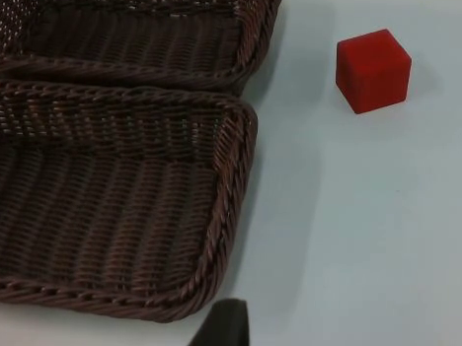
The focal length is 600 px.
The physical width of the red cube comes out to 0.07 m.
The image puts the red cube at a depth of 0.51 m.
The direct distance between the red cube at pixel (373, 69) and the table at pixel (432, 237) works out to 0.15 m.
